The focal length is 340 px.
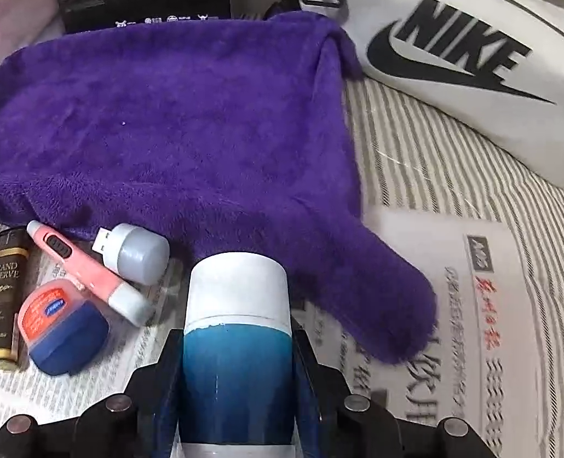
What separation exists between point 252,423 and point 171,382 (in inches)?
1.01

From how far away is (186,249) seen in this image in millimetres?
141

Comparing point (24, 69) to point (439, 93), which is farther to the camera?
point (24, 69)

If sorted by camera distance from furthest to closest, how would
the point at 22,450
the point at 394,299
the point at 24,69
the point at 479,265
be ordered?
the point at 24,69 > the point at 479,265 > the point at 394,299 > the point at 22,450

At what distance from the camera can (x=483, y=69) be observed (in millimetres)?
187

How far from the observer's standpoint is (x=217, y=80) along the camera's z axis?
0.781 ft

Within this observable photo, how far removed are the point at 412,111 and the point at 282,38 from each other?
0.12 m

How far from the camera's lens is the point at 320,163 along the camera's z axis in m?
0.14

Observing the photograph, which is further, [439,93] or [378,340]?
[439,93]

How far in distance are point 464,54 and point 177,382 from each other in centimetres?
25.3

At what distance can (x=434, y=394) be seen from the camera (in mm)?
115

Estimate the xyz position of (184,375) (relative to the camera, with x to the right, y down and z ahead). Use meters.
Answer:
(-0.029, 0.044, 0.092)

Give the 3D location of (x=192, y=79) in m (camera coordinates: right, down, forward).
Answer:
(-0.067, -0.119, 0.239)

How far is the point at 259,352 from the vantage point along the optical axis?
0.09 meters

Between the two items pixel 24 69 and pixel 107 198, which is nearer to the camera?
pixel 107 198

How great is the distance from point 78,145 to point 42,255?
0.09m

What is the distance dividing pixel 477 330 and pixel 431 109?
18.8cm

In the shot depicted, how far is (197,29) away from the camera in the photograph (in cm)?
24.9

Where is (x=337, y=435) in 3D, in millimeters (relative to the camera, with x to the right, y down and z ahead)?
(15, 48, 68)

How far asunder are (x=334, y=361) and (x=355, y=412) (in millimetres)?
53

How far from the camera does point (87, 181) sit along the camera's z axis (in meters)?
0.13

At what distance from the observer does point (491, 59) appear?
177mm

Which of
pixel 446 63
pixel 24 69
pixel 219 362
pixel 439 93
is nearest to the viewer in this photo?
pixel 219 362
